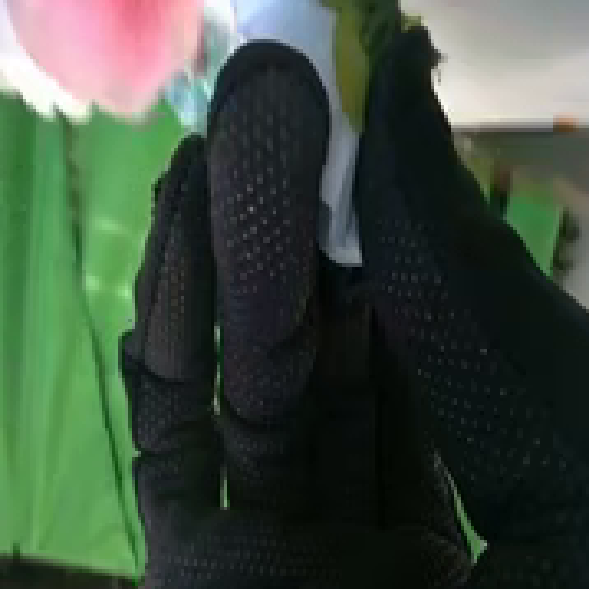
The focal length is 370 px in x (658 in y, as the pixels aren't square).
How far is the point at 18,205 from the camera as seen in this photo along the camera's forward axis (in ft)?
3.685

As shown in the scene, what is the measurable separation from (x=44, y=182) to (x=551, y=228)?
1690mm

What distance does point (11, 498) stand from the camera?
1256mm

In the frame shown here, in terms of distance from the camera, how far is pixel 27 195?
1.135 meters

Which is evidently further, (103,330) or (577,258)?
(577,258)

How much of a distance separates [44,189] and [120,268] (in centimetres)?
25.4

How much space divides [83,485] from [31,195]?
0.567m

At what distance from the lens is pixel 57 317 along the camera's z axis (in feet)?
3.876

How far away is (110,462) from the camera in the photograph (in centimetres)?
126.8

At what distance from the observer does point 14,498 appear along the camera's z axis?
125.8 cm

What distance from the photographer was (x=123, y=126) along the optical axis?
1.131 meters

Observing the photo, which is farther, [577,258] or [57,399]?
[577,258]

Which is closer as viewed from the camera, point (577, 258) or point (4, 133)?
point (4, 133)

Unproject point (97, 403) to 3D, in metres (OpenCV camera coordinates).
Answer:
(-0.663, 0.206, 1.231)

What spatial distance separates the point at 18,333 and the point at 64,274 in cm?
19.9

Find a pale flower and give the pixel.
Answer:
[287, 11]

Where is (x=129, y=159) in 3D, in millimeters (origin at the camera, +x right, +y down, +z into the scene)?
(-505, -232, 1145)

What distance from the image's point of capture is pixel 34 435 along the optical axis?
4.043 feet
